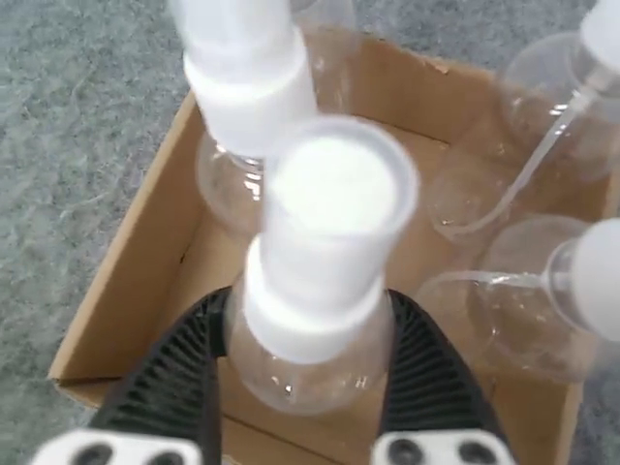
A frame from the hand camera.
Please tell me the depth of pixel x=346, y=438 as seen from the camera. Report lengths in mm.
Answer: 183 millimeters
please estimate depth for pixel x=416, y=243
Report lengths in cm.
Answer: 21.3 centimeters
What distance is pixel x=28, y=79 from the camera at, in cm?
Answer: 23.5 centimeters
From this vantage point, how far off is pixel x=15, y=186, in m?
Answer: 0.218 meters
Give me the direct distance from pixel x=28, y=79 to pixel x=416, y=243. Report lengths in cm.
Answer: 22.0 centimeters
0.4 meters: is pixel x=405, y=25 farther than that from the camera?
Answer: No
